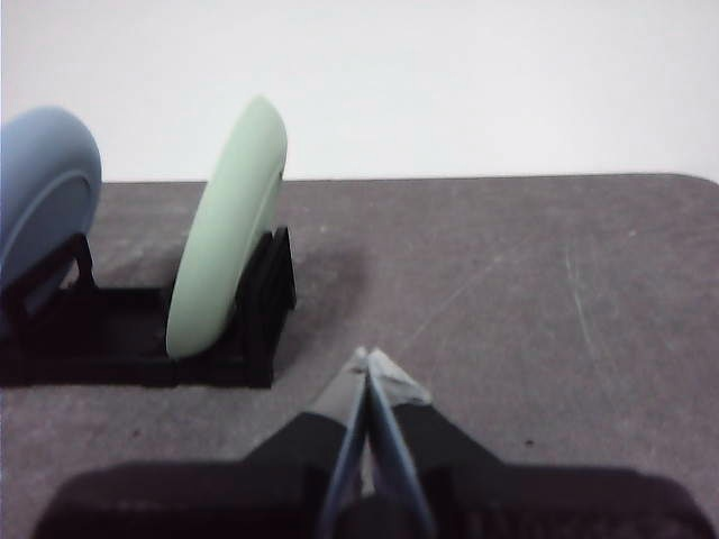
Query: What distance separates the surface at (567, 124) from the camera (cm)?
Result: approx. 75.8 cm
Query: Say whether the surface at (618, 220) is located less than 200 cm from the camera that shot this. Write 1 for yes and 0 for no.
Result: 1
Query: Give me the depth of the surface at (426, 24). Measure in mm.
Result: approx. 702 mm
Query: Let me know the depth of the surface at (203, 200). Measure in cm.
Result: approx. 28.2 cm
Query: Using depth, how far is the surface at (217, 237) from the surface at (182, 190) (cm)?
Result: approx. 53.0 cm
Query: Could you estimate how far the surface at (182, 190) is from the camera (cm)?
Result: approx. 76.7 cm
